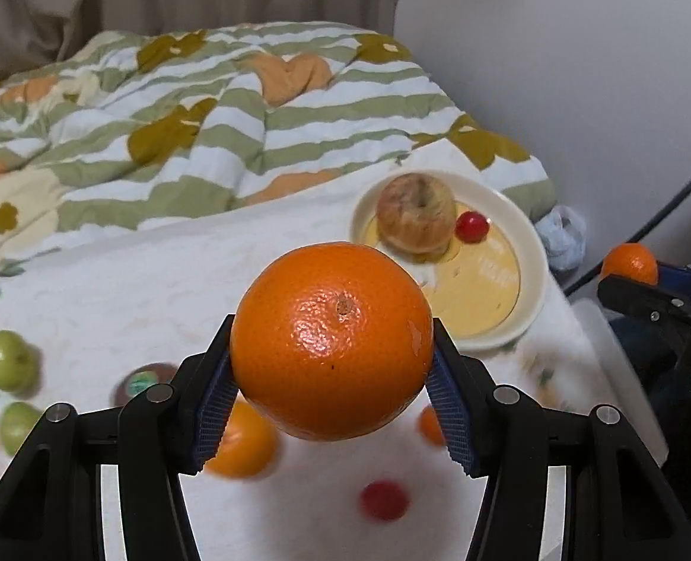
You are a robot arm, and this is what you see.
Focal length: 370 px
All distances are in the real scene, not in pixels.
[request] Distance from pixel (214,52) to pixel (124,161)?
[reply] 49.0 centimeters.
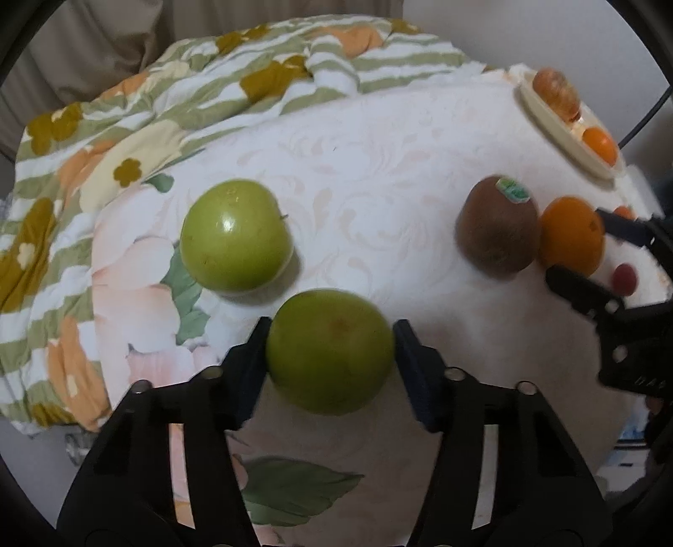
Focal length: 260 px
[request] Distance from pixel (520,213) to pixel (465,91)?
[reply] 20.5 centimeters.
